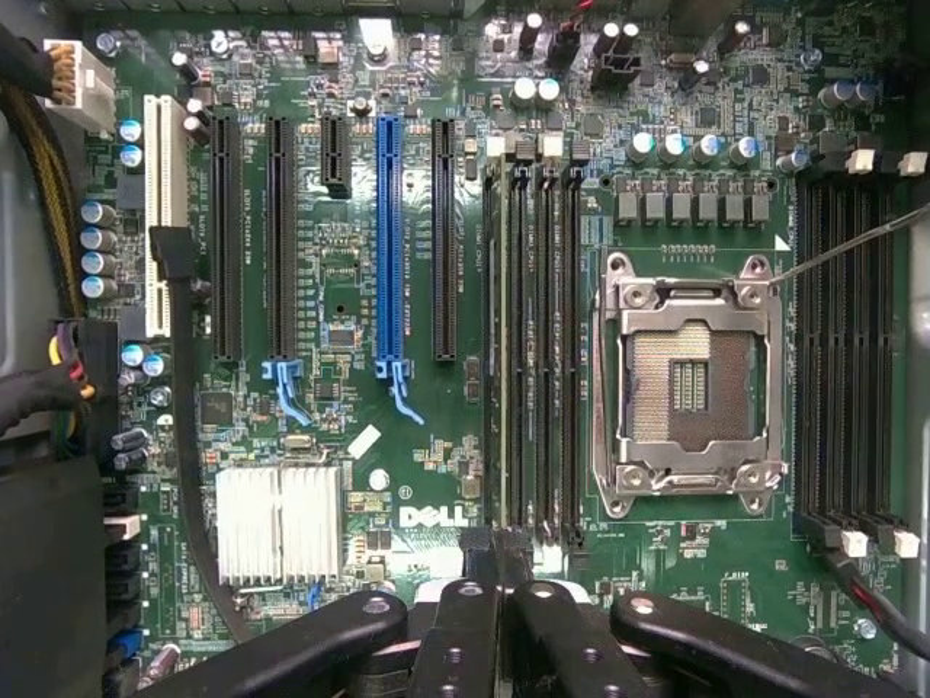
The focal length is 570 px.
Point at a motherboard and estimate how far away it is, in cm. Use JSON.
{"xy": [365, 436], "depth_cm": 22.1}
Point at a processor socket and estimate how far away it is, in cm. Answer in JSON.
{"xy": [690, 380], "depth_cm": 22.4}
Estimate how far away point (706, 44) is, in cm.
22.5
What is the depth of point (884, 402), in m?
0.226
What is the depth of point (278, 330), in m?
0.215
